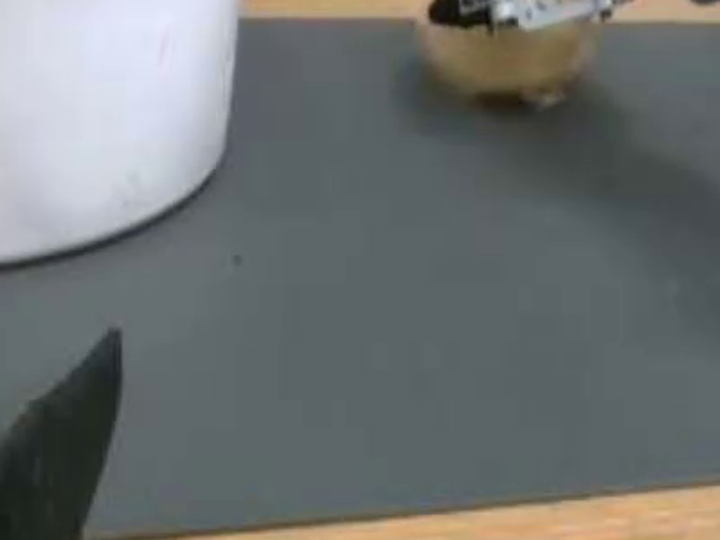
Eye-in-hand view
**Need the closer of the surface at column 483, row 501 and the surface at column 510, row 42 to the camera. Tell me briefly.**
That would be the surface at column 483, row 501.

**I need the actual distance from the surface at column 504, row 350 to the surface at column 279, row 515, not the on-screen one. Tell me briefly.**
The distance is about 100 mm.

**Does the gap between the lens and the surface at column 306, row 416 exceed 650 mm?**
Nope

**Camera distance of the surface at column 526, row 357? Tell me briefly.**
I'd estimate 293 mm.

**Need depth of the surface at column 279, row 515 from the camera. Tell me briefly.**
About 232 mm.

